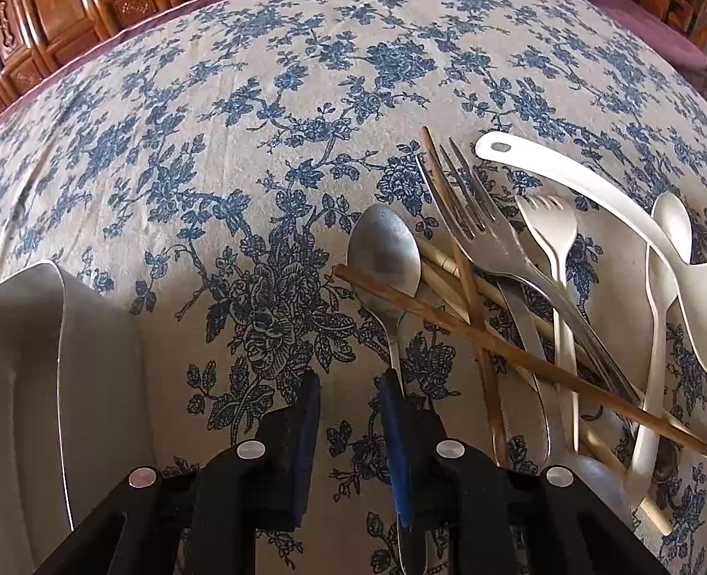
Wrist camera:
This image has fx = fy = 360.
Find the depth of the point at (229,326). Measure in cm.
14.6 centimeters.
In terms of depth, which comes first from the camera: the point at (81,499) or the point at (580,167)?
The point at (81,499).
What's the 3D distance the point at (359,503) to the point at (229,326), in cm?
8.8 centimeters.
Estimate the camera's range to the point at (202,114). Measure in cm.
21.6 centimeters.
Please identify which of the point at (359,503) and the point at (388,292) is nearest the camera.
The point at (359,503).
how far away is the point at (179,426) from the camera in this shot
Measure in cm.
12.9 centimeters.
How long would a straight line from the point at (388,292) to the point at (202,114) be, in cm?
18.7 centimeters.
